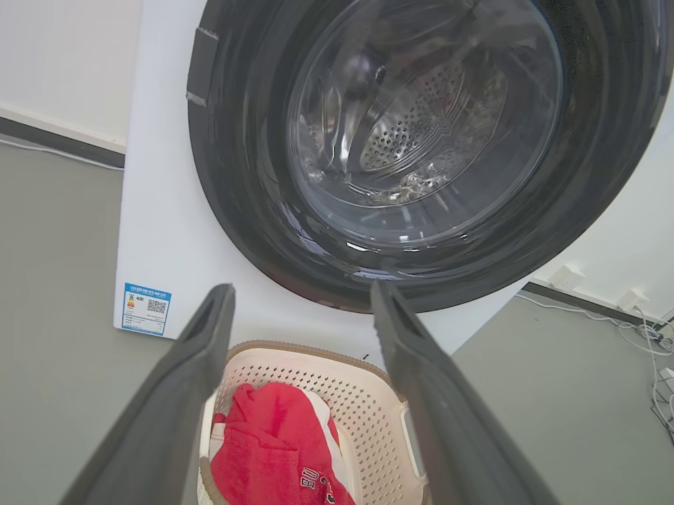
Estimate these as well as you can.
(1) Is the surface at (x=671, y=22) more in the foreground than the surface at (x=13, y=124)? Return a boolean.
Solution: true
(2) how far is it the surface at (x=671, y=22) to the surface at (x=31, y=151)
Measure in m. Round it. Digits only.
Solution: 1.18
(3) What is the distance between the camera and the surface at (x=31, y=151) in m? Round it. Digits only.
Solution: 0.78
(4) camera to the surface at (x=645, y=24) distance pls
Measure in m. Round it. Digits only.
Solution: 0.32
